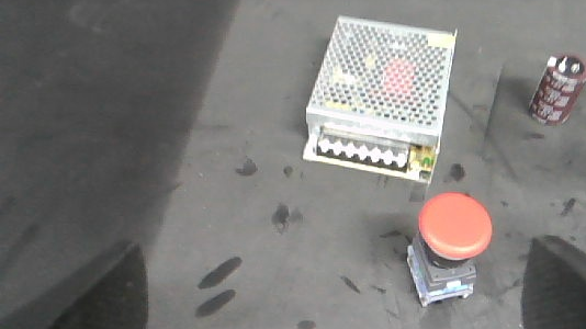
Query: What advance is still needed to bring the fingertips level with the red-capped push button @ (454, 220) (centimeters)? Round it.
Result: 15 cm
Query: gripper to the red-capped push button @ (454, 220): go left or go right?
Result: right
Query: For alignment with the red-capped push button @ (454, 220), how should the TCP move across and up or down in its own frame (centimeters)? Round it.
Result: 7 cm to the right, 8 cm down
